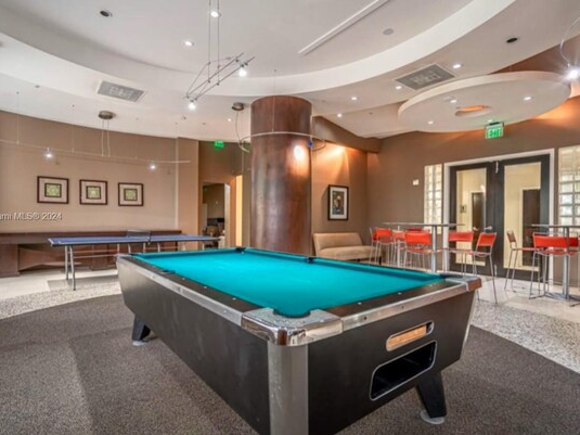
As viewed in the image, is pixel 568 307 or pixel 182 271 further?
pixel 568 307

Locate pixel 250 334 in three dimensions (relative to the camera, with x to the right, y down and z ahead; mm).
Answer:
(-132, 390, 1058)

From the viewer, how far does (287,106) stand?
17.3 feet

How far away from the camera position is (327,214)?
319 inches

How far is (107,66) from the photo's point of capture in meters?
4.44

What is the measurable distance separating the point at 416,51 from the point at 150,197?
6.66m

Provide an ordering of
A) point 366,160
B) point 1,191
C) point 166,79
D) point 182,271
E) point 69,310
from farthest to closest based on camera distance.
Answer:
point 366,160 > point 1,191 > point 166,79 > point 69,310 > point 182,271

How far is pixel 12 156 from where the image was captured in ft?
20.2

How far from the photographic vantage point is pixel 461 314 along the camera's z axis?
167cm

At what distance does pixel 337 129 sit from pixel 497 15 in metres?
4.62

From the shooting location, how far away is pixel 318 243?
7.59 m

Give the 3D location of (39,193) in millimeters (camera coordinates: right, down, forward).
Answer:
(-5295, -503, 6498)

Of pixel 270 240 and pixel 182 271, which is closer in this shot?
pixel 182 271

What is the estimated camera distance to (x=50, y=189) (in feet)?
21.8

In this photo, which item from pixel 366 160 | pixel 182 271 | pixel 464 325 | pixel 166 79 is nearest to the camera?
pixel 464 325

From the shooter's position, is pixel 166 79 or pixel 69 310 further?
pixel 166 79

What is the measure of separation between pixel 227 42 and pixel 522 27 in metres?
3.38

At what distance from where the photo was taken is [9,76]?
14.4ft

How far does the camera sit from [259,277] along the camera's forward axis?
6.41 ft

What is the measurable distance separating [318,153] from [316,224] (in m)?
1.71

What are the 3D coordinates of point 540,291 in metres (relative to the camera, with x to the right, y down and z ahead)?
(4.00, 1.18, 5.31)

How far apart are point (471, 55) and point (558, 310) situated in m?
3.39

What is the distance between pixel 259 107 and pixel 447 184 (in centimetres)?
478
